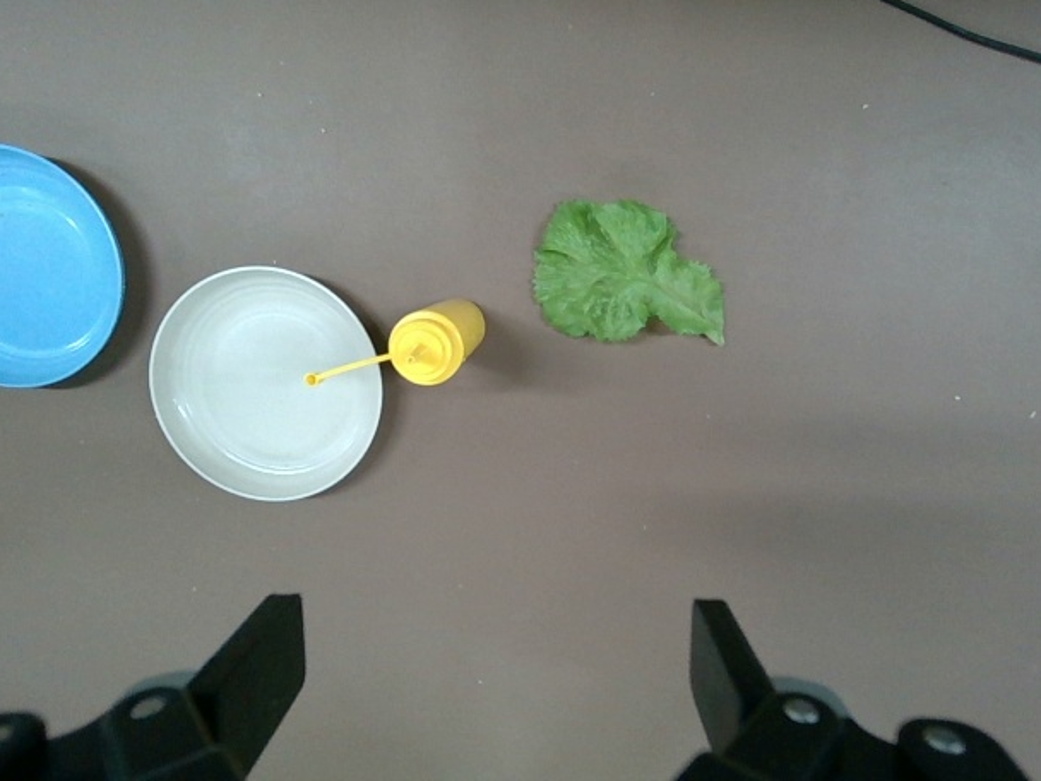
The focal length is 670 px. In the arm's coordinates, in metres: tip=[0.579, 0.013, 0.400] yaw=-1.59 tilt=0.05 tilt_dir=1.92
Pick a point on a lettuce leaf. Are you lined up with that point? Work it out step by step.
Lettuce leaf: at (620, 271)
Going straight down, the gripper lands at: (553, 379)
Offset right in the picture ≈ 0.054 m
Offset up in the picture ≈ 0.089 m
Picture right, in the arm's axes = (cos(yaw), sin(yaw)) = (cos(-1.59), sin(-1.59)) = (-0.019, -1.000)
Picture up, in the arm's axes = (-sin(yaw), cos(yaw)) = (1.000, -0.019)
Move = offset right × picture right + offset up × picture up = 0.054 × (-0.019, -1.000) + 0.089 × (1.000, -0.019) = (0.088, -0.056) m
Goal = tip + move = (0.579, 0.013) + (0.088, -0.056) = (0.667, -0.043) m
Distance to move = √(0.088² + (-0.056)²) = 0.104 m
Lined up (within 0.02 m)? 0.104 ≥ 0.02, so no
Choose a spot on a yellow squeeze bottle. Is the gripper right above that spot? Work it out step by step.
Yellow squeeze bottle: at (437, 341)
Going straight down, the gripper lands at: (553, 379)
Offset right in the picture ≈ -0.066 m
Offset up in the picture ≈ 0.046 m
Picture right, in the arm's axes = (cos(yaw), sin(yaw)) = (cos(-1.59), sin(-1.59)) = (-0.019, -1.000)
Picture up, in the arm's axes = (-sin(yaw), cos(yaw)) = (1.000, -0.019)
Move = offset right × picture right + offset up × picture up = -0.066 × (-0.019, -1.000) + 0.046 × (1.000, -0.019) = (0.047, 0.065) m
Goal = tip + move = (0.579, 0.013) + (0.047, 0.065) = (0.626, 0.078) m
Distance to move = √(0.047² + 0.065²) = 0.080 m
Lined up (within 0.02 m)? 0.080 ≥ 0.02, so no
